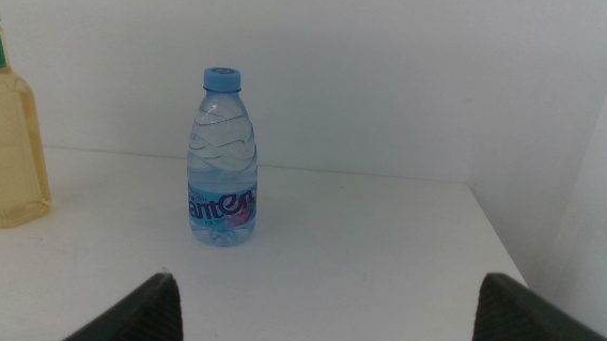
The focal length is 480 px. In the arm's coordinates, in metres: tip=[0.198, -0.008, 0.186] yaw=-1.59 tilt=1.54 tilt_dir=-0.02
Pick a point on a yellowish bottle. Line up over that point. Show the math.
Yellowish bottle: at (5, 185)
Spot straight below the gripper: below the image
Error right in the image ≈ -0.274 m
Error up in the image ≈ 0.312 m
Image right, in the arm's axes = (cos(yaw), sin(yaw)) = (cos(-1.59), sin(-1.59)) = (-0.019, -1.000)
Image up, in the arm's axes = (-sin(yaw), cos(yaw)) = (1.000, -0.019)
Move = error right × image right + error up × image up = -0.274 × (-0.019, -1.000) + 0.312 × (1.000, -0.019) = (0.317, 0.268) m
Target = tip + move = (0.198, -0.008) + (0.317, 0.268) = (0.515, 0.260) m
Length of the move = √(0.317² + 0.268²) = 0.415 m
Lined up already (within 0.02 m)? 0.415 ≥ 0.02, so no
